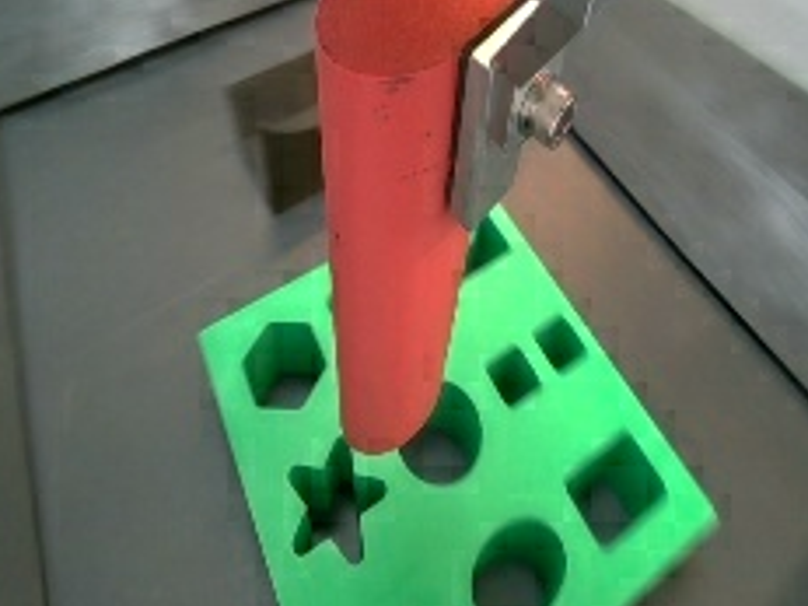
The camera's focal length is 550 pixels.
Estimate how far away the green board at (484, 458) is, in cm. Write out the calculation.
True size ~ 23.4 cm
Edges: (258, 533), (641, 407)
Size in the image = sqrt((641 - 258)**2 + (533 - 407)**2) = 403 px
Depth = focal length * true size / size in the image = 550 * 23.4 / 403 = 31.9 cm
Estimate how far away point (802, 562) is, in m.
0.340
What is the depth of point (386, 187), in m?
0.139
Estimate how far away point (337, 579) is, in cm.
28.5
